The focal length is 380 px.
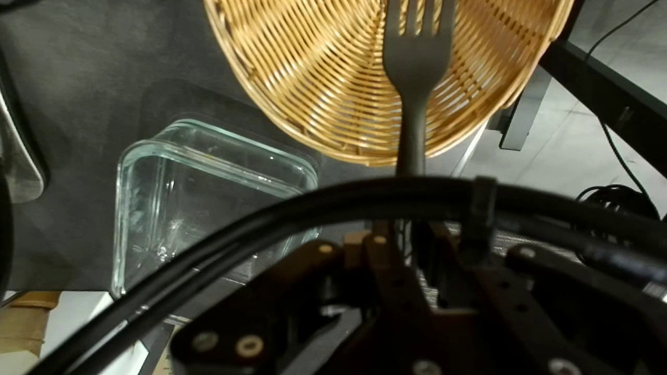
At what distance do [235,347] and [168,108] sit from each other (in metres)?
0.227

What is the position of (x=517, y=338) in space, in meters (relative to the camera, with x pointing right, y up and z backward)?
(0.037, -0.030, -0.077)

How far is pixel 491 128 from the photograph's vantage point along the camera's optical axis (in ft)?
3.915

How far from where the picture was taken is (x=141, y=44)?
0.242 m

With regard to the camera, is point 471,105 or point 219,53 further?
point 219,53

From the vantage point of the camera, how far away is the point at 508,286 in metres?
0.097

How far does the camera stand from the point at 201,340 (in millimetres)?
82

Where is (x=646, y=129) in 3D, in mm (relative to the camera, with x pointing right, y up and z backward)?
(493, 92, -603)

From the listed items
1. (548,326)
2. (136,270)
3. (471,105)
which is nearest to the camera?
(548,326)

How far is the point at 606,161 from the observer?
1.236 metres

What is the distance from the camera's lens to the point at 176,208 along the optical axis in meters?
0.318

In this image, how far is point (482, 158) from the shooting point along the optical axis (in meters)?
1.275

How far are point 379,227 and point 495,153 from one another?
1235 mm

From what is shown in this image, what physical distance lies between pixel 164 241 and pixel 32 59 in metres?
0.166

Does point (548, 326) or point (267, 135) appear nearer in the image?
point (548, 326)

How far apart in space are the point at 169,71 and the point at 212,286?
194 millimetres

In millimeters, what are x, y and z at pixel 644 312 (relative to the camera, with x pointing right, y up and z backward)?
(77, -31, -95)

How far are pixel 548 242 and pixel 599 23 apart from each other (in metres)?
1.110

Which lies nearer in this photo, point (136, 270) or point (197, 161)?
point (197, 161)

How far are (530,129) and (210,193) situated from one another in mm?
1136

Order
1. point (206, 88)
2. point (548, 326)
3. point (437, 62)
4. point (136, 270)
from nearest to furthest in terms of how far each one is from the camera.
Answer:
point (548, 326) → point (437, 62) → point (206, 88) → point (136, 270)

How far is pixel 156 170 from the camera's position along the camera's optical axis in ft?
0.928

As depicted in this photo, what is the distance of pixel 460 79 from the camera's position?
0.203 m
